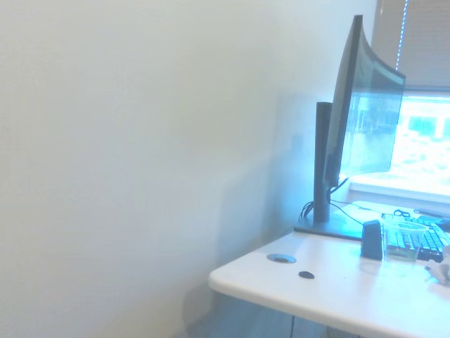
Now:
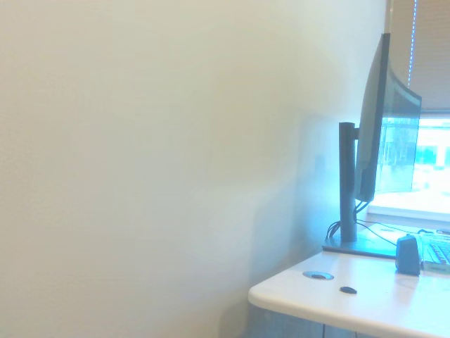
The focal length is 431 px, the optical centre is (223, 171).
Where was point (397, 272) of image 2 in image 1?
[361, 255]
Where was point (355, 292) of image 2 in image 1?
[312, 277]
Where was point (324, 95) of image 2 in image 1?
[304, 73]
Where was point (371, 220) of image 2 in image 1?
[353, 197]
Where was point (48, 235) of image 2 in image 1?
out of view
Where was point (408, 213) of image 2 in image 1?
[390, 190]
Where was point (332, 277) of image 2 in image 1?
[295, 260]
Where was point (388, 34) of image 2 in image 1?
[362, 15]
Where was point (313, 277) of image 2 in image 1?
[276, 260]
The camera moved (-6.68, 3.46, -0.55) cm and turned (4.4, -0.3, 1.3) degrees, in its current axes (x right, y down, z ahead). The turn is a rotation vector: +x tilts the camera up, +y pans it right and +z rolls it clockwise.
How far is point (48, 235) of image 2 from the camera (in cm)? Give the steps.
In image 1: out of view, so can't triangulate
Estimated depth ~ 51.3 cm
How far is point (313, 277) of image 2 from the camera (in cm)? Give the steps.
In image 1: (276, 260)
Lens distortion: small
Corrected for the turn = (276, 260) rotated by (-4.4, 0.3, -1.3) degrees = (282, 294)
Disparity in x = 282 - 313 = -31 px
Pixels from centre = 282 - 223 = 59 px
Depth = (focal length * move right - pixels from centre * move ahead) / disparity = (431 * (-6.68) - 59 * (-0.55)) / (-31) = (-2879.08 - (-32.45)) / (-31) = -2846.63 / (-31) = 91.8 cm
